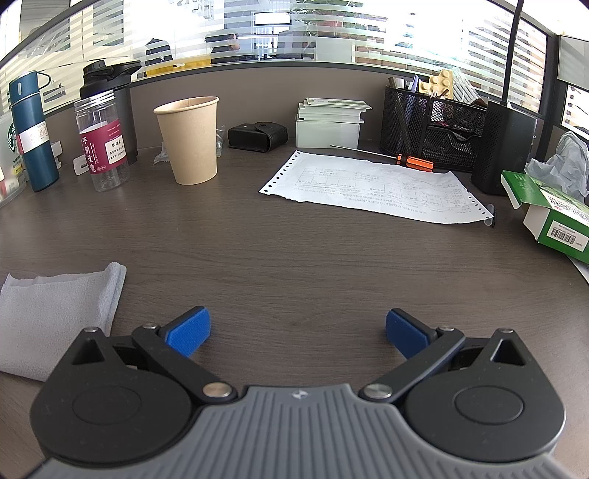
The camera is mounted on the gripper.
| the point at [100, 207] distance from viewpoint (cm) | 27.5 |
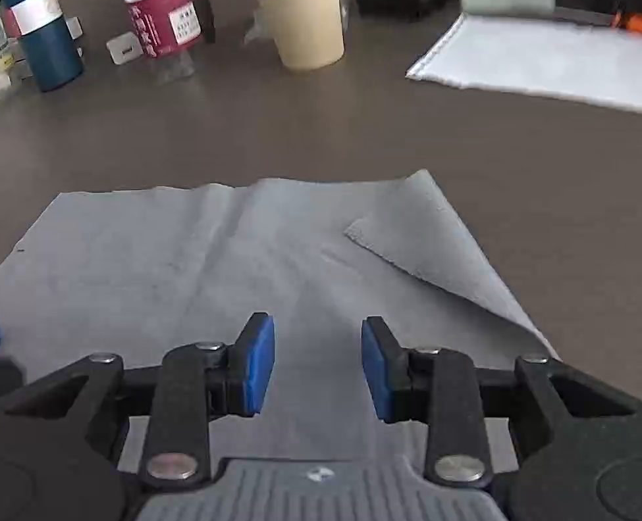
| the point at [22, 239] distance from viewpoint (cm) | 28.8 |
